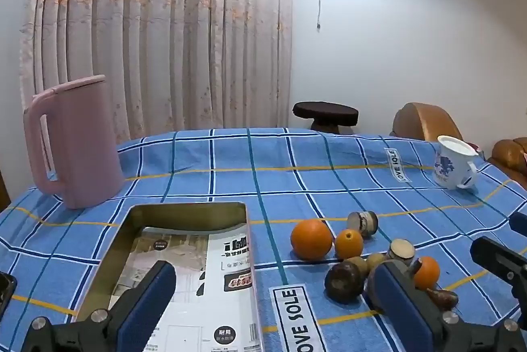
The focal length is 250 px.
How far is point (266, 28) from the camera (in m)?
1.888
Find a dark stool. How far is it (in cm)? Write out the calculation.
Pixel: (327, 115)
Edges: (292, 112), (357, 121)
Apparent span = √((357 − 292)² + (121 − 112)²) = 66 px
Physical span ≈ 59.6 cm
Depth = focal length × physical span / apparent span = 250 × 59.6 / 66 = 225.8 cm
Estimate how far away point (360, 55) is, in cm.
221.5
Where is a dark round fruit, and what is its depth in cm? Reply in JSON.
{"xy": [343, 281], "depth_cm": 22.0}
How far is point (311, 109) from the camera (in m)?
2.125
